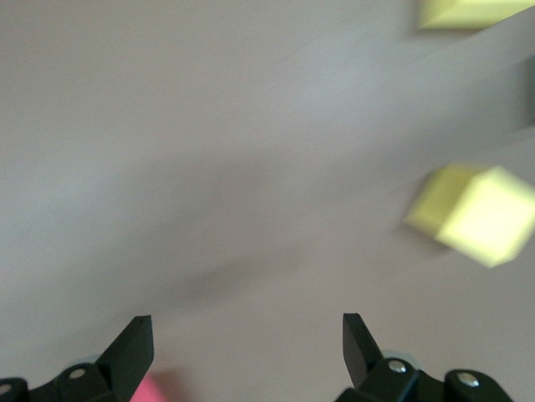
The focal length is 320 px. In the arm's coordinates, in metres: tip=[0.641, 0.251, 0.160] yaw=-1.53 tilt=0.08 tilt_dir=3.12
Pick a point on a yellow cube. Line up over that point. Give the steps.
Yellow cube: at (476, 209)
Going straight down, the gripper lands at: (257, 230)
Offset right in the picture ≈ 0.183 m
Offset up in the picture ≈ 0.030 m
Picture right, in the arm's axes = (cos(yaw), sin(yaw)) = (cos(-1.53), sin(-1.53)) = (0.041, -0.999)
Picture up, in the arm's axes = (-sin(yaw), cos(yaw)) = (0.999, 0.041)
Move = offset right · picture right + offset up · picture up = 0.183 · (0.041, -0.999) + 0.030 · (0.999, 0.041) = (0.037, -0.182) m
Target = tip + move = (0.641, 0.251) + (0.037, -0.182) = (0.678, 0.069) m
Distance to move = √(0.037² + (-0.182)²) = 0.186 m
Lined up to begin with (within 0.02 m)? 0.186 ≥ 0.02, so no
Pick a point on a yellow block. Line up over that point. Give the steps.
Yellow block: at (439, 14)
Going straight down, the gripper lands at: (257, 230)
Offset right in the picture ≈ 0.164 m
Offset up in the picture ≈ 0.195 m
Picture right, in the arm's axes = (cos(yaw), sin(yaw)) = (cos(-1.53), sin(-1.53)) = (0.041, -0.999)
Picture up, in the arm's axes = (-sin(yaw), cos(yaw)) = (0.999, 0.041)
Move = offset right · picture right + offset up · picture up = 0.164 · (0.041, -0.999) + 0.195 · (0.999, 0.041) = (0.202, -0.156) m
Target = tip + move = (0.641, 0.251) + (0.202, -0.156) = (0.843, 0.095) m
Distance to move = √(0.202² + (-0.156)²) = 0.255 m
Lined up to begin with (within 0.02 m)? 0.255 ≥ 0.02, so no
